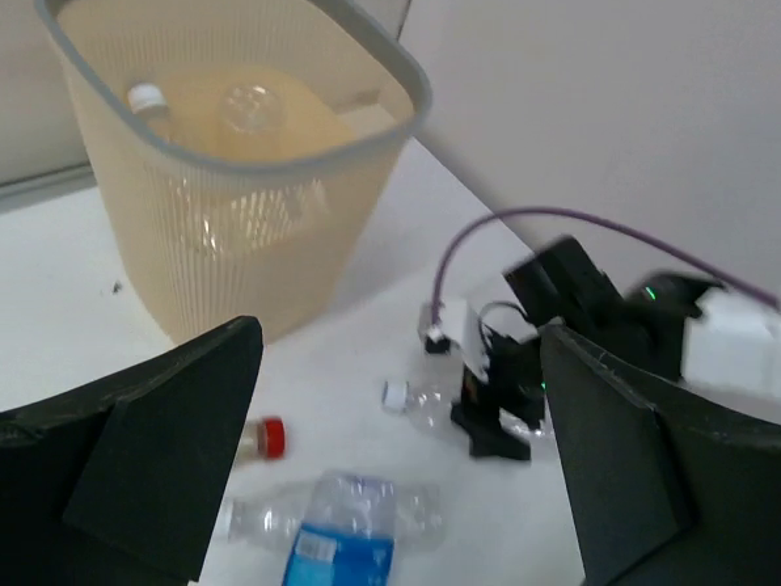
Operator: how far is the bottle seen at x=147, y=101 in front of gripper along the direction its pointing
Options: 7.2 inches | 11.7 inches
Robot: 11.7 inches
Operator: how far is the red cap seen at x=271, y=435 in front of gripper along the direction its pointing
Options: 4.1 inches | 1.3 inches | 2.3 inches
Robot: 4.1 inches
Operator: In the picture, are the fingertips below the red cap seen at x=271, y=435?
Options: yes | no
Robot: no
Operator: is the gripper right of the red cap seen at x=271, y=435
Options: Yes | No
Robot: Yes
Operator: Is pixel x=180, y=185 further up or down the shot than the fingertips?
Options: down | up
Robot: up
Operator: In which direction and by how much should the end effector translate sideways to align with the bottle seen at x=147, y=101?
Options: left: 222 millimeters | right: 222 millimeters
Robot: left: 222 millimeters
